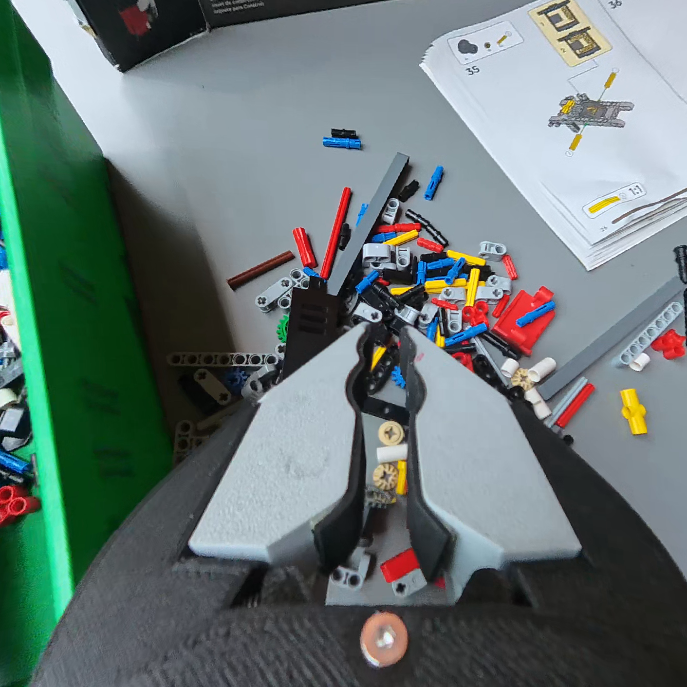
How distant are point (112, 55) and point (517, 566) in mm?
351

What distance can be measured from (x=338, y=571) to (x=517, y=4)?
0.411 metres

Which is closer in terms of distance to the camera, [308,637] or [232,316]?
[308,637]

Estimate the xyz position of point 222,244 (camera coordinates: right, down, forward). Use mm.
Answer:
(-67, -56, 243)

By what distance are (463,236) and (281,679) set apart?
0.772 feet

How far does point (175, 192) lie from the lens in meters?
0.257

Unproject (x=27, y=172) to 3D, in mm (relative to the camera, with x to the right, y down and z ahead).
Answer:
(-104, -56, 151)

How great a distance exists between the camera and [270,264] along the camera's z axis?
23.2cm

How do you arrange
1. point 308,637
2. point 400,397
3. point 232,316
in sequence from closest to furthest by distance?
1. point 308,637
2. point 400,397
3. point 232,316

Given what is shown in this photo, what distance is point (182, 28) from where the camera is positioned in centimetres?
29.1

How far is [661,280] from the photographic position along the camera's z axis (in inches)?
8.78

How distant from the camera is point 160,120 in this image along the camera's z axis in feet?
0.903

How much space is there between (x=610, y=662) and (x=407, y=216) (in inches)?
9.08

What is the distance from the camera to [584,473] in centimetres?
7.0

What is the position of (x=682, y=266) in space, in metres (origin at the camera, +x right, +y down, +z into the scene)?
(0.210, -0.047, 0.220)

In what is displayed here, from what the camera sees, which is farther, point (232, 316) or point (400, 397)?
point (232, 316)

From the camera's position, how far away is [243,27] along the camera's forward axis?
0.301 meters

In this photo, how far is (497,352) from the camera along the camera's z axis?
0.212 meters

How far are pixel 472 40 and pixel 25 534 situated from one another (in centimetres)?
40.2

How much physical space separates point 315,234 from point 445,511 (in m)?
0.203

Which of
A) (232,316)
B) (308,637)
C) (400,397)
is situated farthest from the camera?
(232,316)

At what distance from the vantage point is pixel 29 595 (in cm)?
18.3
